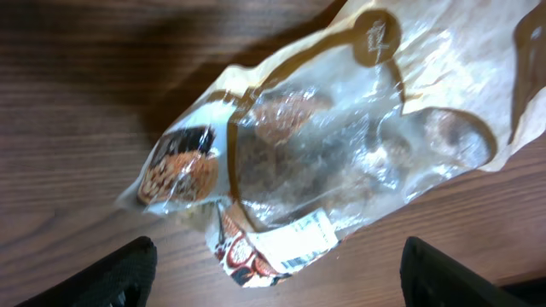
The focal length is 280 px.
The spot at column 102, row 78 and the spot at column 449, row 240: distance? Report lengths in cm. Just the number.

28.1

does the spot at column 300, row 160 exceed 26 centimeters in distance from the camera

No.

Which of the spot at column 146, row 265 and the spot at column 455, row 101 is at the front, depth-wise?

spot at column 146, row 265

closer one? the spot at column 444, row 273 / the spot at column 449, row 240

spot at column 444, row 273

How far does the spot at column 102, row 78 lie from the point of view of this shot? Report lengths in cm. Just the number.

10.7

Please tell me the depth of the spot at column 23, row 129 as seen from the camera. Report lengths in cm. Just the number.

11.1

